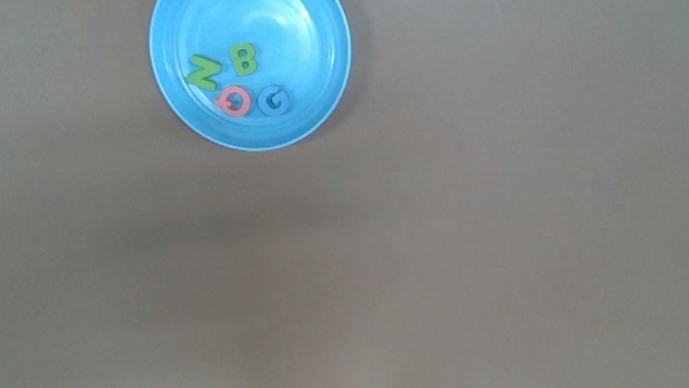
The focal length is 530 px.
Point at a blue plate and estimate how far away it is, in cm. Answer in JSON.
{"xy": [250, 30], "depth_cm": 53.5}
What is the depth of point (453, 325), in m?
0.645
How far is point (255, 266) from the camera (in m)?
0.620
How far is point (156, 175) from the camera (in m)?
0.585
